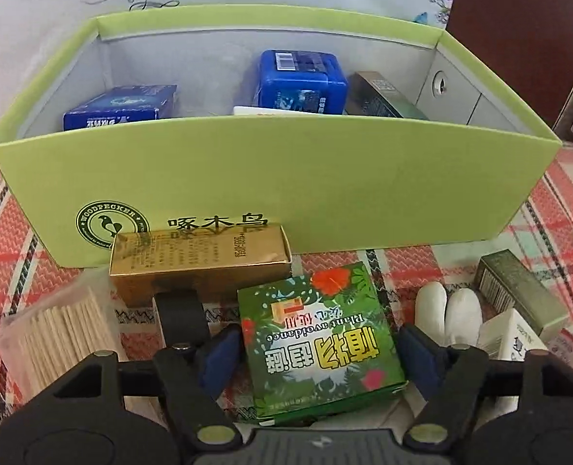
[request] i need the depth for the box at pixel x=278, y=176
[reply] approx. 5.7 inches
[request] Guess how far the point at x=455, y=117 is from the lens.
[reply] approx. 9.5 inches
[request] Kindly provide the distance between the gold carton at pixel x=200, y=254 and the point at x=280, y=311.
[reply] approx. 1.7 inches
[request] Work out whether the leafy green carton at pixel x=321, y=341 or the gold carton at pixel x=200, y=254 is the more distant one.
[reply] the gold carton
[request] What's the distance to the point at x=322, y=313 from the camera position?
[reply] approx. 5.4 inches
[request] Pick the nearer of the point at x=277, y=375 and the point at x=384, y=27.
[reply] the point at x=277, y=375
